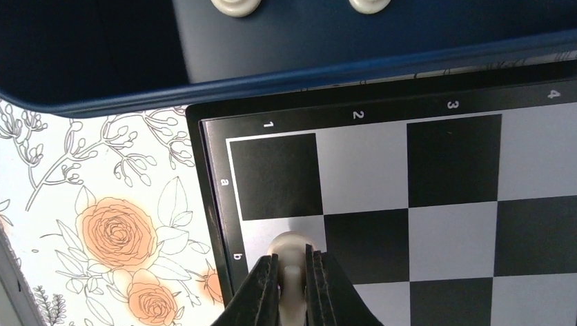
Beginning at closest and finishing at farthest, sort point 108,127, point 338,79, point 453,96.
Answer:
point 338,79 → point 453,96 → point 108,127

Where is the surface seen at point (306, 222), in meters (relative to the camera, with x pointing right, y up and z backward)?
(0.007, -0.023, -0.114)

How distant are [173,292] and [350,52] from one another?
0.14 m

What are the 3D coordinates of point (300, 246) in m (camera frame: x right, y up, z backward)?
(0.004, -0.031, -0.108)

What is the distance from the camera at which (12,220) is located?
146 millimetres

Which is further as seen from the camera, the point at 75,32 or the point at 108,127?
the point at 108,127

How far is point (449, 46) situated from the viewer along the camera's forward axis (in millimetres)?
107

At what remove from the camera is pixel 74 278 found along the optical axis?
15.2cm

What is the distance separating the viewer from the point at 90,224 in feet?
0.47

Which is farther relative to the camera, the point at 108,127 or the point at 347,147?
the point at 108,127

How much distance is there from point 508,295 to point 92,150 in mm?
185

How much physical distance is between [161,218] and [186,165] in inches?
1.17

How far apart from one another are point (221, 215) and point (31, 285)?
12.3cm

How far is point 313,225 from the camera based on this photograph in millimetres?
114

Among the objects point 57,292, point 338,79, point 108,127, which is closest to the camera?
point 338,79

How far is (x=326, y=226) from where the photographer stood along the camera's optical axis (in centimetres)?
11.4

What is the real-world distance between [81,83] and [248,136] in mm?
57

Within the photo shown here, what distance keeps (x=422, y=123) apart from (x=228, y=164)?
71mm

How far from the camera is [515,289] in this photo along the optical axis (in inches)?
4.46

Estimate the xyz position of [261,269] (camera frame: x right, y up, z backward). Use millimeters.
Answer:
(-7, -29, -79)

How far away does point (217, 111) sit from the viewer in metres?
0.11

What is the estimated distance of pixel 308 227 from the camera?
0.376 ft

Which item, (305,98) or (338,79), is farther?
(305,98)
